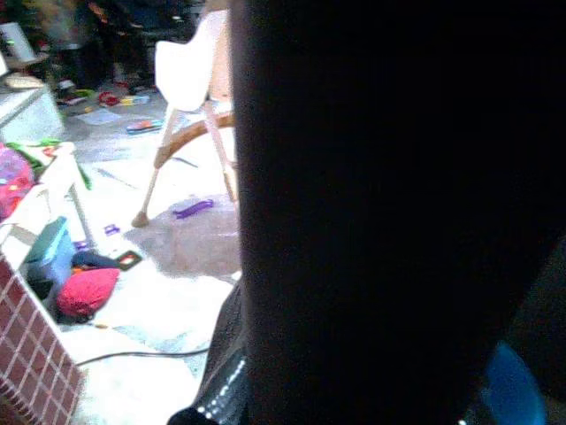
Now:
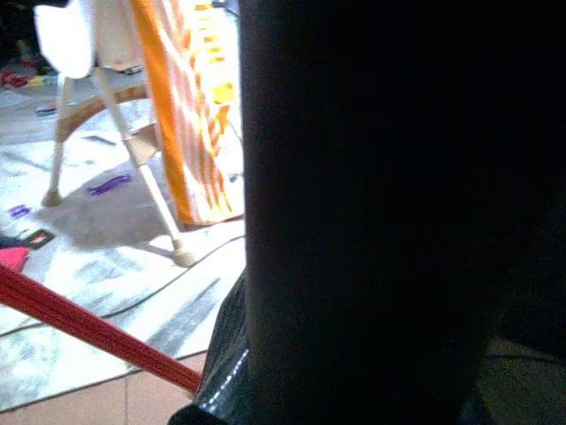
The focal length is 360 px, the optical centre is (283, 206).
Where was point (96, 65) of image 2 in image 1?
[207, 100]
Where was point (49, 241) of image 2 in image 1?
[136, 263]
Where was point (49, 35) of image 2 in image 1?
[165, 69]
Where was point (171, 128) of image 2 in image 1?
hidden
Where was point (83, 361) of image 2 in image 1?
[168, 401]
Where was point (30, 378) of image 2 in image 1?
[118, 412]
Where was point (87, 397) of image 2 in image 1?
out of view
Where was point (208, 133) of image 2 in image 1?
hidden
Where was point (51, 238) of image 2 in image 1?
[139, 261]
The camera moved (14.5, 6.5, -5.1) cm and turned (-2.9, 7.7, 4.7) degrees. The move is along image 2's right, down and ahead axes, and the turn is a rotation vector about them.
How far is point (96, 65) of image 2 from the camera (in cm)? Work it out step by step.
Match in image 1: (207, 100)
Lens distortion: small
Corrected for the turn = (207, 100) rotated by (2.9, -7.7, -4.7) degrees = (143, 84)
Disparity in x = 143 - 96 = 47 px
Pixels from centre = 143 - 283 = -140 px
Depth = (focal length · move right - pixels from centre · move ahead) / disparity = (360 · 14.5 - (-140) · (-5.1)) / 47 = (5220 - 714) / 47 = 4506 / 47 = 95.9 cm
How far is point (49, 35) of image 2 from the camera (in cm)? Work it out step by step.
Match in image 1: (165, 69)
Lens distortion: small
Corrected for the turn = (165, 69) rotated by (2.9, -7.7, -4.7) degrees = (93, 52)
Disparity in x = 93 - 49 = 44 px
Pixels from centre = 93 - 283 = -190 px
Depth = (focal length · move right - pixels from centre · move ahead) / disparity = (360 · 14.5 - (-190) · (-5.1)) / 44 = (5220 - 969) / 44 = 4251 / 44 = 96.6 cm
